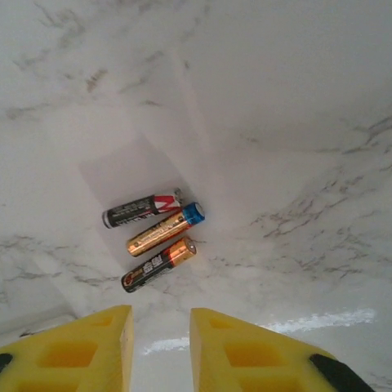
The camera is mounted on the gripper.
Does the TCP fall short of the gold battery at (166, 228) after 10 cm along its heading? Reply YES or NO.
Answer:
NO
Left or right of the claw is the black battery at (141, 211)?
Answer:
left
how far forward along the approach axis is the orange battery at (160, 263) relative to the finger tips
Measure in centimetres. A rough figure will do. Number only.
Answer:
6
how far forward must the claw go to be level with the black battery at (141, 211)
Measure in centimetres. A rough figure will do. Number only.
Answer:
7
